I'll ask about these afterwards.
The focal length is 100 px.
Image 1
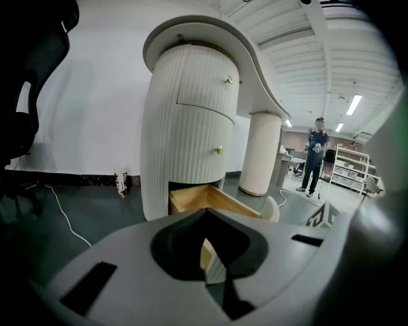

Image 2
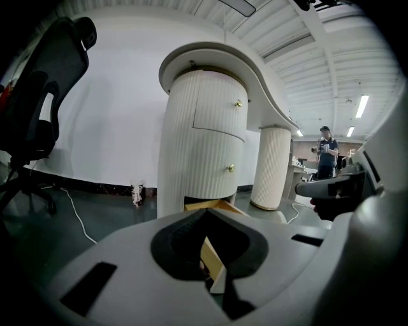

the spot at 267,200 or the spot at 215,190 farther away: The spot at 267,200
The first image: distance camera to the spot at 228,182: 101 centimetres
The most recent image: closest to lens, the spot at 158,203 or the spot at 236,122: The spot at 236,122
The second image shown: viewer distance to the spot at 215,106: 27 centimetres
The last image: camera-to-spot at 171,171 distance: 31 centimetres
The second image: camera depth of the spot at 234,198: 44 centimetres
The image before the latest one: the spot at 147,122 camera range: 26 centimetres
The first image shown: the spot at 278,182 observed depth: 143 centimetres
